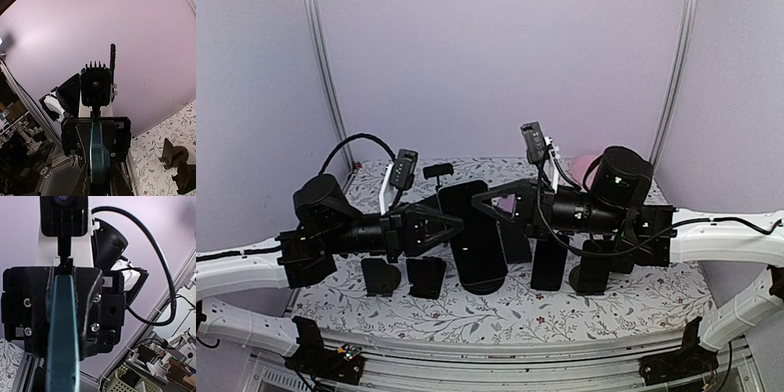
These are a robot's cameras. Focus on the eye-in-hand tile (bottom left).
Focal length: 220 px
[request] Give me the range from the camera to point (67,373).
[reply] 65 mm
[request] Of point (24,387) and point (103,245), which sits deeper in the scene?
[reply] Point (24,387)
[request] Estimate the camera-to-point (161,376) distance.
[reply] 1327 mm
